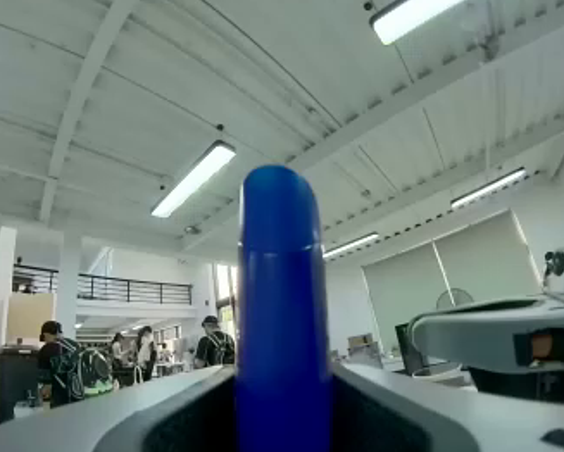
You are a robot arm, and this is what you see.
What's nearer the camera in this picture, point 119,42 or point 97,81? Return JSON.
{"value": "point 119,42"}
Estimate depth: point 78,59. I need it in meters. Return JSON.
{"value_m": 1.21}
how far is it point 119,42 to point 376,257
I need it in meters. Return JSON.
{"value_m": 5.52}
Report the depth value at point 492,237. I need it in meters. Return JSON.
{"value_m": 4.25}
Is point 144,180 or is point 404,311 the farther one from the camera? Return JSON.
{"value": "point 404,311"}
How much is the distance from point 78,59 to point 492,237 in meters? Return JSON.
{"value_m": 6.26}
